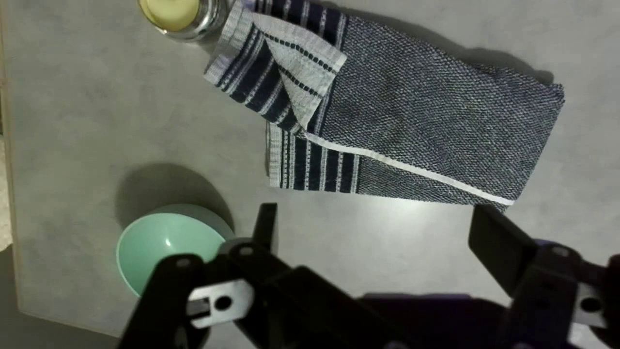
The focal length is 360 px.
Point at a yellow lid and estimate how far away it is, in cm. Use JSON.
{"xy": [179, 15], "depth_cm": 33.1}
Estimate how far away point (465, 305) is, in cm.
9.4
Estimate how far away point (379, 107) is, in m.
0.39
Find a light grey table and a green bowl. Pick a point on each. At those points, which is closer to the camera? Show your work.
Light grey table: at (73, 121), depth ≈ 45.3 cm
Green bowl: at (164, 247), depth ≈ 50.3 cm
Comparison: 45.3 < 50.3
Closer: light grey table
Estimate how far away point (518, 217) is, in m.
0.44
